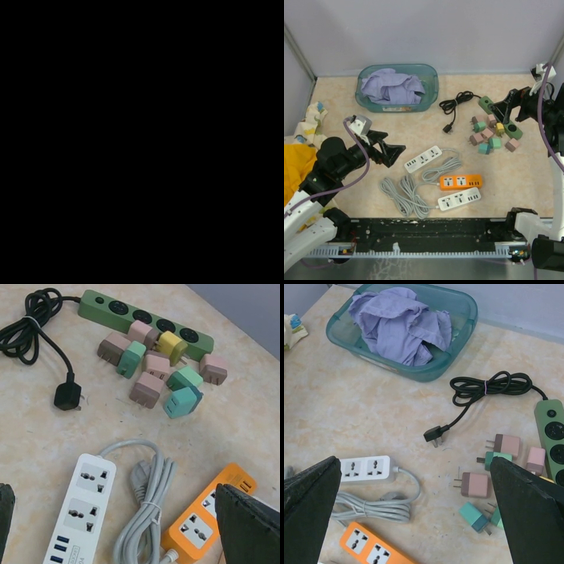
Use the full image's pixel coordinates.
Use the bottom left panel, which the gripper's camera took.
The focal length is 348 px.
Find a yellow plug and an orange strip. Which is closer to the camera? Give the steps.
Yellow plug: at (171, 342), depth ≈ 58.1 cm
Orange strip: at (205, 523), depth ≈ 41.8 cm
Depths: 41.8 < 58.1
Closer to the camera: orange strip
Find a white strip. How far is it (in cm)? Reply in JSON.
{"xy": [81, 520], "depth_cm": 37.8}
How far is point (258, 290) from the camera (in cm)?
74.3
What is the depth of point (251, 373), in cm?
65.8
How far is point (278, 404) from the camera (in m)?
0.63
